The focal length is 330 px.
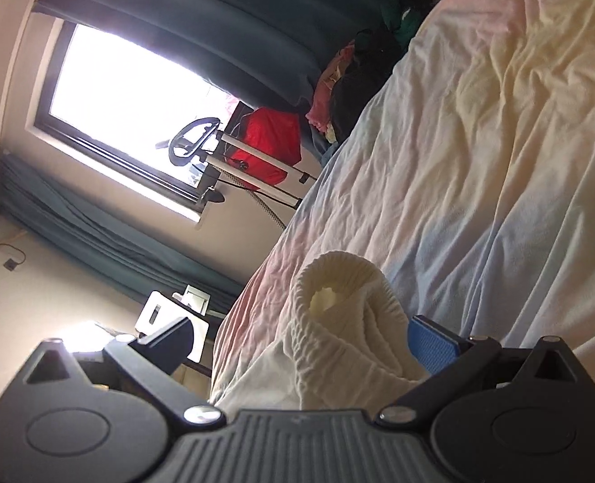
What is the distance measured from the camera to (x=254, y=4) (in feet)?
4.21

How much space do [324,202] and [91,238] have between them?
1.91m

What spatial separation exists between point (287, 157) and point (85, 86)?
143.8 centimetres

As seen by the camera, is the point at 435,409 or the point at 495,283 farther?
the point at 495,283

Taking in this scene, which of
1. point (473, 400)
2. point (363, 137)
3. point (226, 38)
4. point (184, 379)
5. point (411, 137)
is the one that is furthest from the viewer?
point (184, 379)

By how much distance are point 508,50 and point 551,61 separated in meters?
0.09

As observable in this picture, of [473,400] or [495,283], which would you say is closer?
[473,400]

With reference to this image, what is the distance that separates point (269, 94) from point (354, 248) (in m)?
1.27

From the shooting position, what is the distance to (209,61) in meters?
1.42

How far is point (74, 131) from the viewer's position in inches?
70.11

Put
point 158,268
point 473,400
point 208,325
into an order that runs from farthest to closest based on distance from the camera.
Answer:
point 158,268
point 208,325
point 473,400

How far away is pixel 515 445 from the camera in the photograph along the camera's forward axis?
0.135ft

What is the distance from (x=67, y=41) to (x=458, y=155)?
2281 millimetres

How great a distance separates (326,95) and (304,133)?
0.786ft

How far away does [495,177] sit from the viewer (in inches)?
10.32

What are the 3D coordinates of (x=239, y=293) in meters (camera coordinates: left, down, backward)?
(0.381, 0.342, -2.166)

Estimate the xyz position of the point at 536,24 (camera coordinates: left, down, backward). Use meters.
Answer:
(-0.277, -0.253, -0.252)

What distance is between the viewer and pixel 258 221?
6.397 feet

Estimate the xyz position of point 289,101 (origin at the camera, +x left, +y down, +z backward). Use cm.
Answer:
(3.8, -66.2, -149.3)

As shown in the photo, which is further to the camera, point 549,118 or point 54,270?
point 54,270

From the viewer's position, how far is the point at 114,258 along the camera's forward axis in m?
1.97

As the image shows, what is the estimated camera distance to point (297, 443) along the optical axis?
4.9cm

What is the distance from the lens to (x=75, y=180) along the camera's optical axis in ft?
6.05
